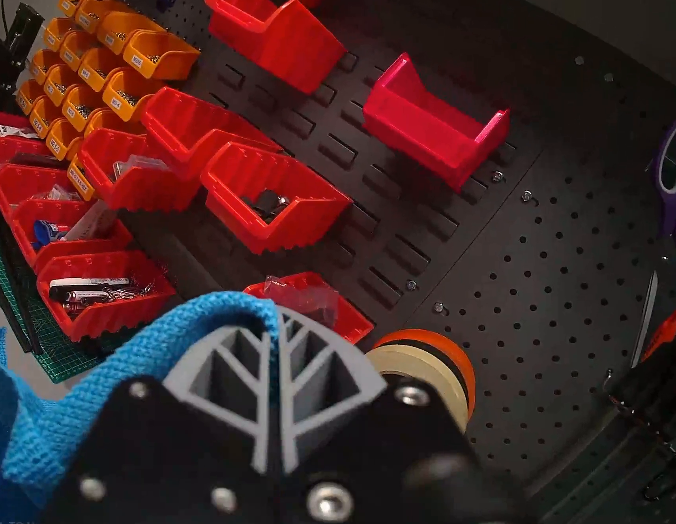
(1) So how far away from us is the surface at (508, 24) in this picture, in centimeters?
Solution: ~40.2 centimeters.
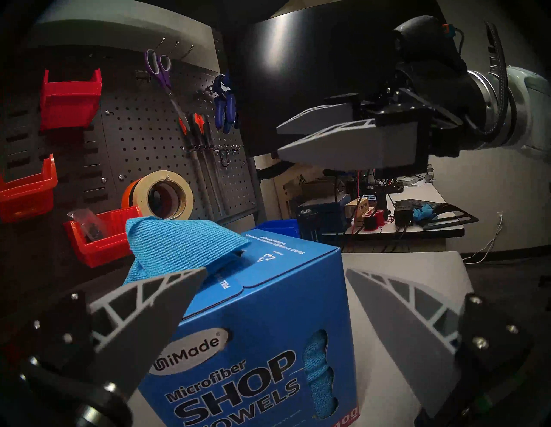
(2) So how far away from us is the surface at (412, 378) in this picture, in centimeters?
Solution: ~6.1 centimeters.
